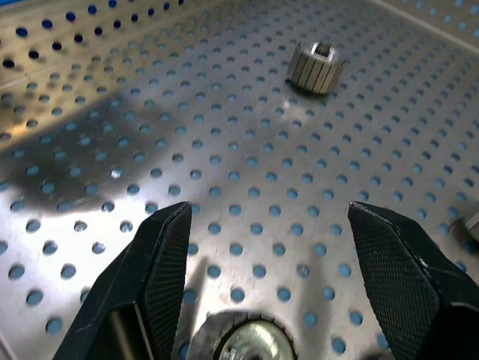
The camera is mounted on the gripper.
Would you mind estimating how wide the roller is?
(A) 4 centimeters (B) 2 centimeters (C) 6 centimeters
(A) 4 centimeters

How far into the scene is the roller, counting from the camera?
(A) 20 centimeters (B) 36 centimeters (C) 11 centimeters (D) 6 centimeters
(A) 20 centimeters

